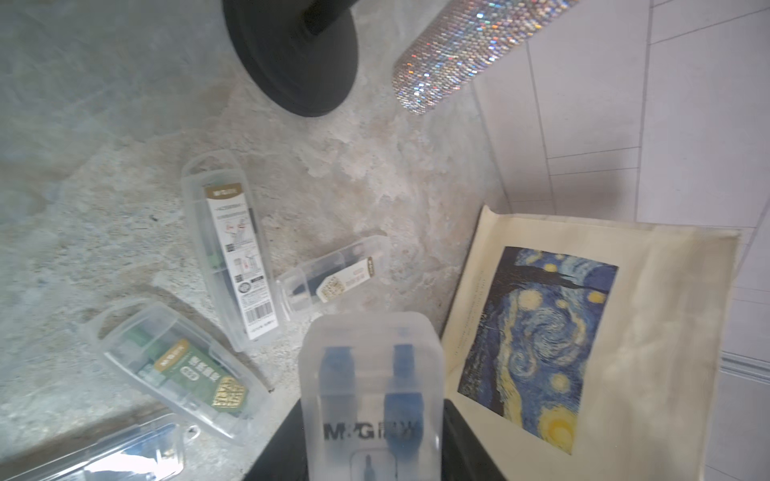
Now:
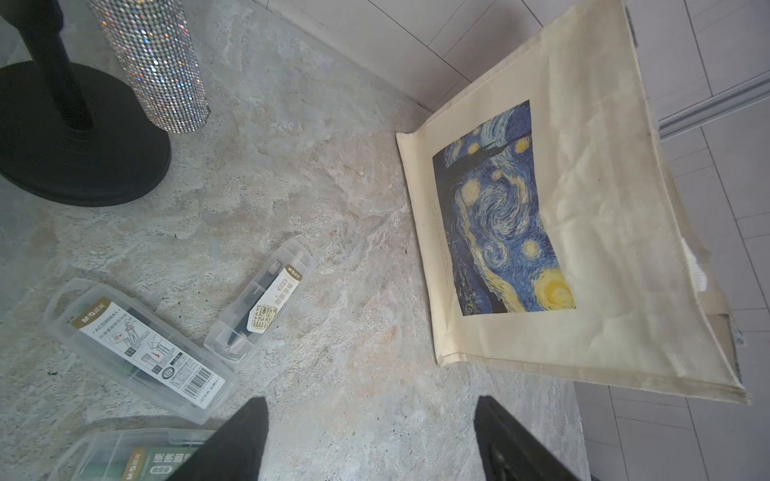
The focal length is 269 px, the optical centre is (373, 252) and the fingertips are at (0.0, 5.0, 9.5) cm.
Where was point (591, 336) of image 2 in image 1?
out of view
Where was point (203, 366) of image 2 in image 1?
[271, 301]
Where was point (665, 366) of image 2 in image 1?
out of view
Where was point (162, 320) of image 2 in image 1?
[262, 236]
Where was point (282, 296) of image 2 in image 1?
[353, 281]
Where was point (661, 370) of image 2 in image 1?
out of view
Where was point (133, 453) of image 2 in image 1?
[178, 342]
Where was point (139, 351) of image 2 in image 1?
[236, 252]
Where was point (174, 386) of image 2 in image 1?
[241, 303]
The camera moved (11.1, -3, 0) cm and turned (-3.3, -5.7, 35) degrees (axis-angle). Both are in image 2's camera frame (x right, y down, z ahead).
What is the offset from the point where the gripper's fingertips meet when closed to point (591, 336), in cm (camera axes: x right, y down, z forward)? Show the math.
Same point in image 1: out of view, so can't triangulate
Depth ≈ 25.6 cm
Right of the camera ≈ 20.8 cm
Down from the camera ≈ 7.5 cm
From the fingertips = (right, down, depth) - fingertips = (20.8, 7.5, 25.6) - (0.0, 5.0, 9.5) = (20.8, 2.5, 16.1) cm
Would closing now pinch that exact spot? no
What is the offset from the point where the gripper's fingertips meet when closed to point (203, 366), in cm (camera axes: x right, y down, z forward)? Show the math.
Same point in image 1: (271, 301)
Lens distortion: small
Without the rotation = (271, 301) rotated by (3.3, 5.7, -35) degrees = (340, 325)
Parallax in x = 340 - 203 = 137 px
Pixels from centre = 340 - 373 = -33 px
Depth = (focal length * move right - pixels from centre * move ahead) / parallax = (269 * 11.1 - (-33) * 0) / 137 = (2985.9 - 0) / 137 = 2985.9 / 137 = 21.8 cm
Right of the camera ≈ -13.7 cm
Down from the camera ≈ 8.6 cm
From the fingertips = (right, down, depth) - fingertips = (-13.7, 8.6, 21.8) - (0.0, 5.0, 9.5) = (-13.7, 3.6, 12.3) cm
Would closing now pinch that exact spot? no
